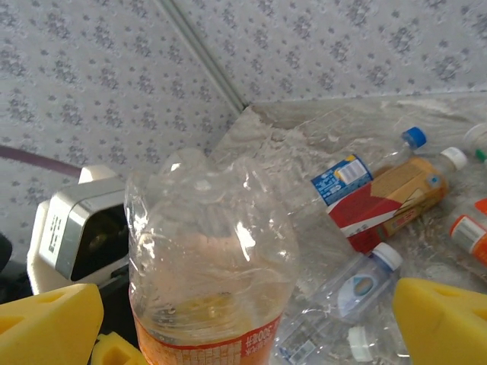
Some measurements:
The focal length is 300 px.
Which of the white printed label at pixel column 467, row 233 or the bottle at pixel column 305, row 338 would a right-to-left scan of the image pass over second? The bottle
If the white printed label at pixel column 467, row 233 is to end up where the bottle at pixel column 305, row 338 is now, must it go right or left in the camera view? Left
